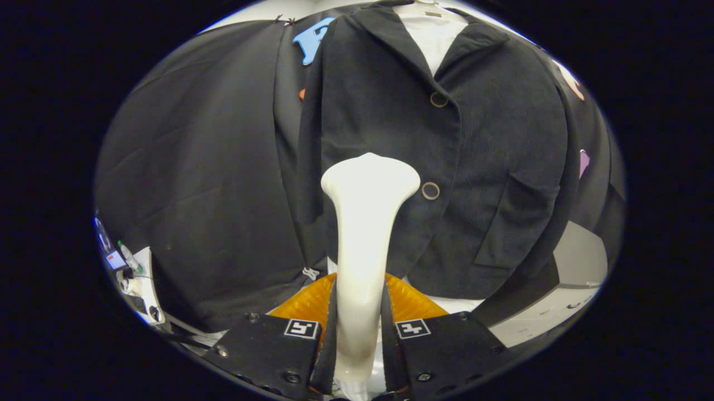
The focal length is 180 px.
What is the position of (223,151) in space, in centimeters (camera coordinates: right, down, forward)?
(-57.4, -24.5, 54.8)

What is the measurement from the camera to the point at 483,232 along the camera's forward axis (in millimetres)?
188

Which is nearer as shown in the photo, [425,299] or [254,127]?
[425,299]

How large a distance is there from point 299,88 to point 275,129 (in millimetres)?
264

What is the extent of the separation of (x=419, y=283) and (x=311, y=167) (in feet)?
0.93

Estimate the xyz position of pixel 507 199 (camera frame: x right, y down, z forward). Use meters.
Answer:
(0.171, -0.005, 0.160)

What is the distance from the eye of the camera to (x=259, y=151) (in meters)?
0.69

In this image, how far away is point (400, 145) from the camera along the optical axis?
19.2 cm

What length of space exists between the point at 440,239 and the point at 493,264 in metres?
0.10

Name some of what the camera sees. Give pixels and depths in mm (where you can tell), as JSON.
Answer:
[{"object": "dark jacket", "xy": [390, 139], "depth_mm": 194}, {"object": "lapel", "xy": [385, 39]}, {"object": "bench", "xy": [535, 323]}, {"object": "patch pocket", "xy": [512, 222], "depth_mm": 165}]

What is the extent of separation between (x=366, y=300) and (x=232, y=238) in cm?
93.3

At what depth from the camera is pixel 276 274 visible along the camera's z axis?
1057 mm

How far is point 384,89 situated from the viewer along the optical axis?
0.17 meters

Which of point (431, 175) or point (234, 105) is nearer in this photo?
point (431, 175)

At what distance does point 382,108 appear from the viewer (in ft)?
0.60

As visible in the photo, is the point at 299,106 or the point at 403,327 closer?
the point at 403,327

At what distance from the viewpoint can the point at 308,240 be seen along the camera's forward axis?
1182 mm

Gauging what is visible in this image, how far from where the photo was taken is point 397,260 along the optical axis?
0.773ft
